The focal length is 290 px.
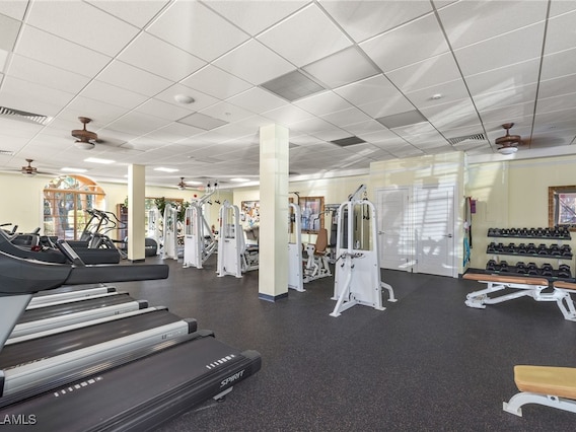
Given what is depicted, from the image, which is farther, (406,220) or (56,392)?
(406,220)

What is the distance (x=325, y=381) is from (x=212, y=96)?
319 cm

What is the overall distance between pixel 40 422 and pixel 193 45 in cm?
264

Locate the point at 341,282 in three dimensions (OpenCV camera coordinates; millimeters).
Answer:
(811, 1010, 4417)

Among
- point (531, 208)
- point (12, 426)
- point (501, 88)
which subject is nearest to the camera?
point (12, 426)

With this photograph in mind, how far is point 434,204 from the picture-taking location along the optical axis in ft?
20.9

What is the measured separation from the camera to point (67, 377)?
1.75 meters

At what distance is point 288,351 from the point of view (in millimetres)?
2775

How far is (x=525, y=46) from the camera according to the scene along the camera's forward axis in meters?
2.41

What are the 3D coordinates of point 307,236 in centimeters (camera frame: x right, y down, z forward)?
(71, 75, 1040)

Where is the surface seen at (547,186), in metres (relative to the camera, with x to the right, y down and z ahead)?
(5.27, -0.61, 5.87)

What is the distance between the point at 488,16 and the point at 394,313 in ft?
10.7

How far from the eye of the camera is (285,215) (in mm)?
4630

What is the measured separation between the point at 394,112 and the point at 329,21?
213 cm

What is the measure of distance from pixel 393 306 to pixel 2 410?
4012mm

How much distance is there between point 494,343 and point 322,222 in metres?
6.98

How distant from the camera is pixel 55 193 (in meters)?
10.1

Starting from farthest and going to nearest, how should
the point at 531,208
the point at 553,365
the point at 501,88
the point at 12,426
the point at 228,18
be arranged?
the point at 531,208 → the point at 501,88 → the point at 553,365 → the point at 228,18 → the point at 12,426

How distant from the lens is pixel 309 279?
19.1 feet

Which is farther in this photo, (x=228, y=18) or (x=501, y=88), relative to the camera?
(x=501, y=88)

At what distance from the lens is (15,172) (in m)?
8.97

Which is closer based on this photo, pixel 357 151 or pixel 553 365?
pixel 553 365

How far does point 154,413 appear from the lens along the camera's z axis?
1508mm
